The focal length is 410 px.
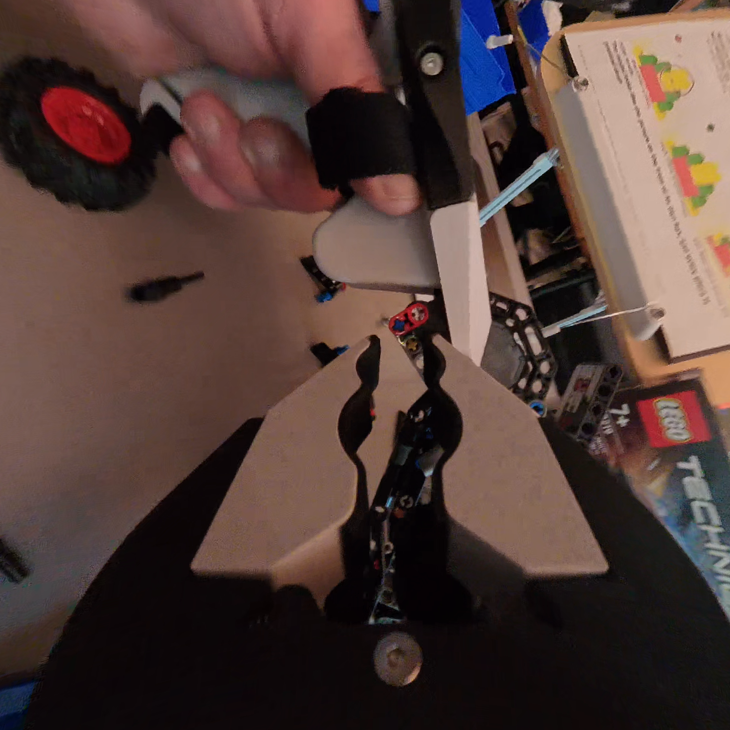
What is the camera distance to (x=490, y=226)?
60.1 centimetres

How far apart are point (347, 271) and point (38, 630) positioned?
16.0cm

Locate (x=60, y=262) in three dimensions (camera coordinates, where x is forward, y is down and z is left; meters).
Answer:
(0.184, -0.043, 0.126)

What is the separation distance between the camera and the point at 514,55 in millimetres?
1997

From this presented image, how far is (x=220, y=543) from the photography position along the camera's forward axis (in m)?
0.068

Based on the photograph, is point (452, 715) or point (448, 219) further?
point (448, 219)

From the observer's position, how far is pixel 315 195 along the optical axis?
0.529ft

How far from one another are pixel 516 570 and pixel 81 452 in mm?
172

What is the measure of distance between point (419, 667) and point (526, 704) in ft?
0.042

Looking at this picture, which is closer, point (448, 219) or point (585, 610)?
point (585, 610)

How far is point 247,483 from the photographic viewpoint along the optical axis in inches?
3.11

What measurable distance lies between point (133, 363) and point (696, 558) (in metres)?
0.319

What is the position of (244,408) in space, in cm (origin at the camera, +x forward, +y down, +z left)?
(22.3, 2.3, 6.3)

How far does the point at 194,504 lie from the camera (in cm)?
7.5

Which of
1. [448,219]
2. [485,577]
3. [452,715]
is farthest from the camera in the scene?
[448,219]

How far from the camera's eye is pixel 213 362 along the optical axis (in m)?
0.219

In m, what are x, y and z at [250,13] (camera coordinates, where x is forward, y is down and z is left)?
(0.122, -0.099, 0.031)

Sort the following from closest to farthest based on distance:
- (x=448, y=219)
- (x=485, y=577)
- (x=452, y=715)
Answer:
(x=452, y=715) < (x=485, y=577) < (x=448, y=219)

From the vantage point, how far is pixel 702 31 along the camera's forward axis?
33.6cm

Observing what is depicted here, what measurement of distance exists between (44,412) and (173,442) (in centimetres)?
4.7

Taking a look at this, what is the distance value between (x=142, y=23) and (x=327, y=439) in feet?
0.488

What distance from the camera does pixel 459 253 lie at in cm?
13.0
